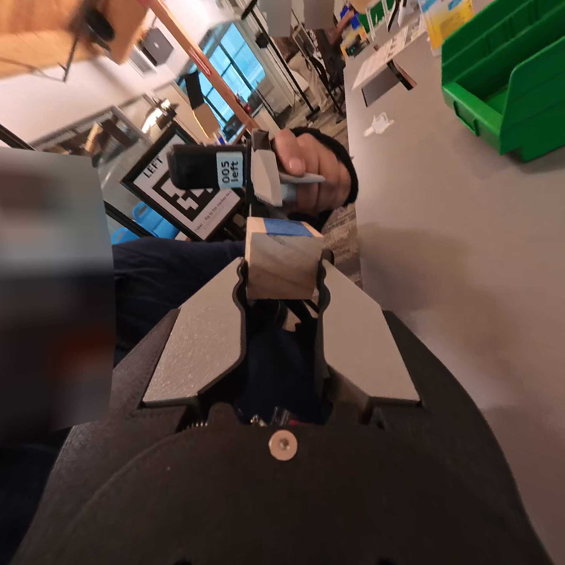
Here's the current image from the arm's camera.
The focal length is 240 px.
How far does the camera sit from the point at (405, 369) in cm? 7.1 centimetres
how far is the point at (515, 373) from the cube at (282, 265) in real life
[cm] 17.8 centimetres
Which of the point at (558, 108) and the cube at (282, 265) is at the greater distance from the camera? the point at (558, 108)
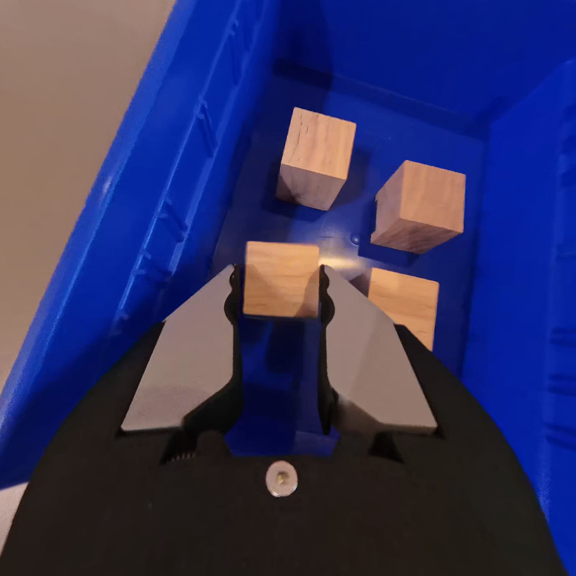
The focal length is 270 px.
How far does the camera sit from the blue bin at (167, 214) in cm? 10.6 centimetres
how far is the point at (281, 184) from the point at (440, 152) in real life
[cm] 13.8 centimetres
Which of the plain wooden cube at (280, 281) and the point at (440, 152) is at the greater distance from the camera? the point at (440, 152)
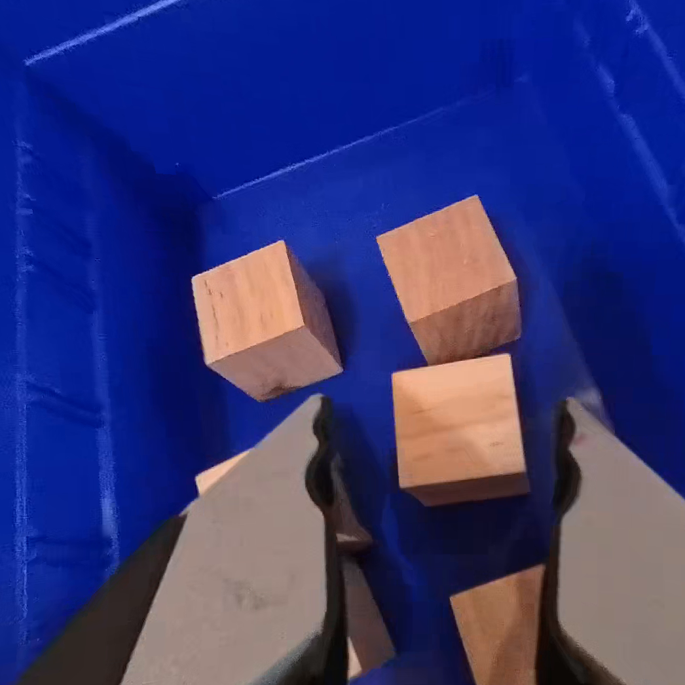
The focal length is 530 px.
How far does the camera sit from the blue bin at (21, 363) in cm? 17.8 centimetres
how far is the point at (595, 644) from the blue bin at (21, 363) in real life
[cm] 17.5 centimetres
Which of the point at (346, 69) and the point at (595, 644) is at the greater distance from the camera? the point at (346, 69)
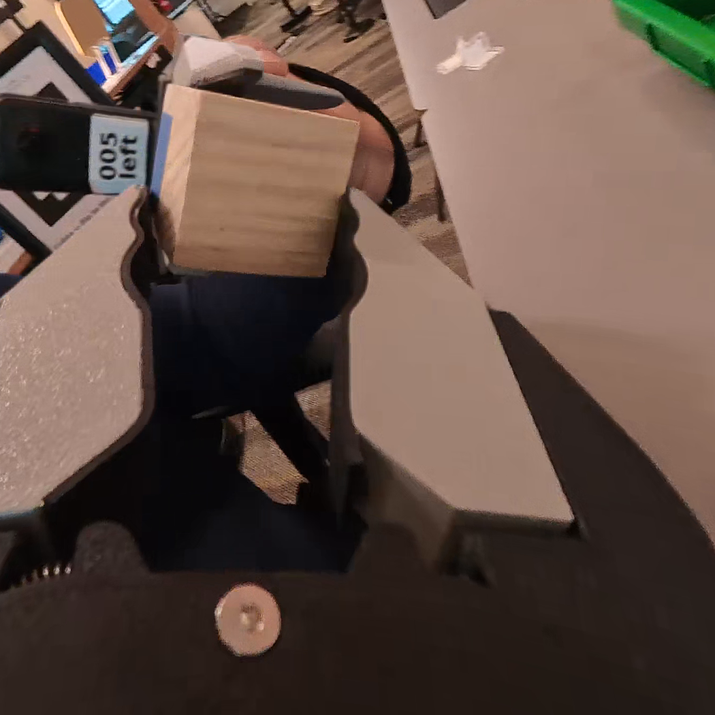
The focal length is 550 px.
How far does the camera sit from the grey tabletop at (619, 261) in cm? 34.3 centimetres
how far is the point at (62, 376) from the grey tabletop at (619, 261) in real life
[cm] 33.3 centimetres
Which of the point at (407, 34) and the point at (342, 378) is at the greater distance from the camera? the point at (407, 34)
